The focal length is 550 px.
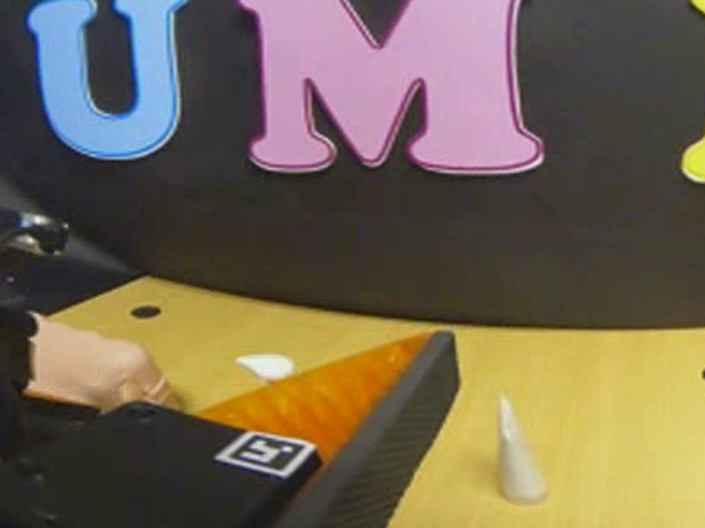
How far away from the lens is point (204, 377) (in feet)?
2.503

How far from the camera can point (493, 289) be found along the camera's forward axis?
0.693 meters

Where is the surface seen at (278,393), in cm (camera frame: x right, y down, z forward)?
(-2.1, 3.6, 12.7)

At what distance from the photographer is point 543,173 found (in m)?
0.582

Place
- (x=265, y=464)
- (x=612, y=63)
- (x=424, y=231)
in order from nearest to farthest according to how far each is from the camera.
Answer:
(x=265, y=464) → (x=612, y=63) → (x=424, y=231)

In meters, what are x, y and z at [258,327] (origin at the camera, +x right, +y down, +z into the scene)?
(-0.159, 0.117, 0.855)

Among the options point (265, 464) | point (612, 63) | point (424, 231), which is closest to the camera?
point (265, 464)

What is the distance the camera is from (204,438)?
0.097m

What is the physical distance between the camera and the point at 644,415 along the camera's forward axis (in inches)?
20.22

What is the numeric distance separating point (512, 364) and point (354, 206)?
11.78 inches

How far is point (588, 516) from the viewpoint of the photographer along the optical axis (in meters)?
0.409

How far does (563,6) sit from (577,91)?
108 millimetres

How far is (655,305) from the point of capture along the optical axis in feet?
2.025

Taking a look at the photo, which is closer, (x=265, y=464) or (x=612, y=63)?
(x=265, y=464)

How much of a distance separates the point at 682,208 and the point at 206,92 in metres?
0.656

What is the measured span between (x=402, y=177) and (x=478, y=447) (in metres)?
0.366

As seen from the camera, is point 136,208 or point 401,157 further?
point 136,208

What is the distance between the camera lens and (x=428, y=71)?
0.574 meters

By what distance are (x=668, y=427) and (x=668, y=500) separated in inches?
4.65

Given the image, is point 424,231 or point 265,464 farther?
point 424,231

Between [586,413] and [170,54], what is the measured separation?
767 millimetres

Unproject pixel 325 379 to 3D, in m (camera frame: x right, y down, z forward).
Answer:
(-0.009, 0.033, 0.135)

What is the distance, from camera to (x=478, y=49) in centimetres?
53.9
